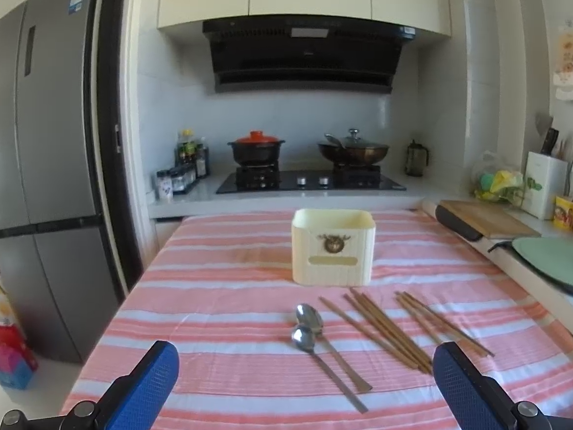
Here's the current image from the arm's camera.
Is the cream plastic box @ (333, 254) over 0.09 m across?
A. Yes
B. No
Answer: A
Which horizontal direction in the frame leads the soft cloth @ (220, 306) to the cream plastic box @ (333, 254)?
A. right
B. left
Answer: A
